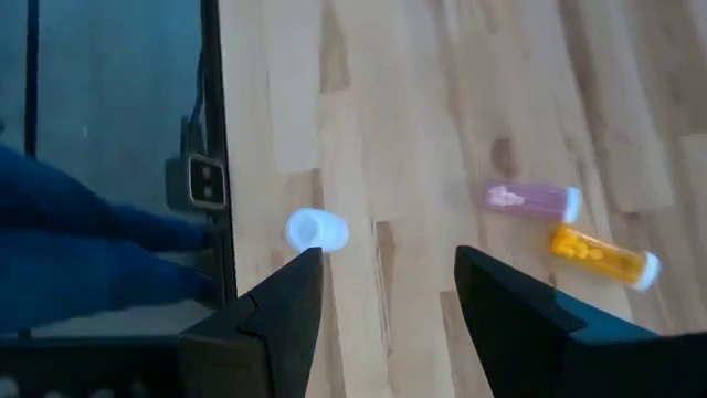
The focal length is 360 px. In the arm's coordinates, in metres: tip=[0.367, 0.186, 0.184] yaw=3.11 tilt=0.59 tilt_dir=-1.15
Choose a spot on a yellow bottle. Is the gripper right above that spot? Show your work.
Yellow bottle: pixel (632, 266)
Spot straight below the gripper: (439, 260)
Error right in the picture ≈ 0.134 m
Error up in the picture ≈ -0.005 m
Picture right, in the arm's axes = (cos(yaw), sin(yaw)) = (cos(3.11), sin(3.11)) = (-1.000, 0.032)
Picture up, in the arm's axes = (-sin(yaw), cos(yaw)) = (-0.032, -1.000)
Move = error right × picture right + error up × picture up = 0.134 × (-1.000, 0.032) + (-0.005) × (-0.032, -1.000) = (-0.134, 0.009) m
New position = tip + move = (0.367, 0.186) + (-0.134, 0.009) = (0.233, 0.195) m
Length of the move = √((-0.134)² + 0.009²) = 0.134 m
Lined up (within 0.02 m)? 0.134 ≥ 0.02, so no
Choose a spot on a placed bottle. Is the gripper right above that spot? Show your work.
Placed bottle: pixel (550, 202)
Spot straight below the gripper: (439, 260)
Error right in the picture ≈ 0.086 m
Error up in the picture ≈ 0.044 m
Picture right, in the arm's axes = (cos(yaw), sin(yaw)) = (cos(3.11), sin(3.11)) = (-1.000, 0.032)
Picture up, in the arm's axes = (-sin(yaw), cos(yaw)) = (-0.032, -1.000)
Move = error right × picture right + error up × picture up = 0.086 × (-1.000, 0.032) + 0.044 × (-0.032, -1.000) = (-0.087, -0.041) m
New position = tip + move = (0.367, 0.186) + (-0.087, -0.041) = (0.280, 0.145) m
Length of the move = √((-0.087)² + (-0.041)²) = 0.096 m
Lined up (within 0.02 m)? 0.096 ≥ 0.02, so no
